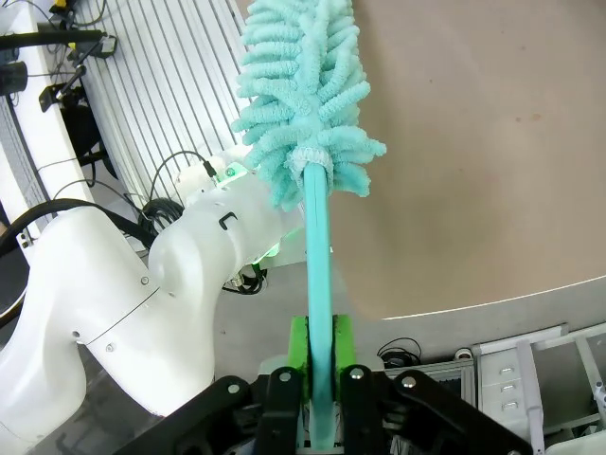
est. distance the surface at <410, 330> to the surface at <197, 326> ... 135.1 cm.
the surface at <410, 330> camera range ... 150.5 cm.
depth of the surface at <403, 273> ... 42.7 cm.
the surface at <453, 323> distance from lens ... 141.7 cm.
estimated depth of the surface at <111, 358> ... 29.0 cm.
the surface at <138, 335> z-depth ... 30.1 cm.
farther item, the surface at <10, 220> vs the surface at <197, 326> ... The surface at <10, 220>.
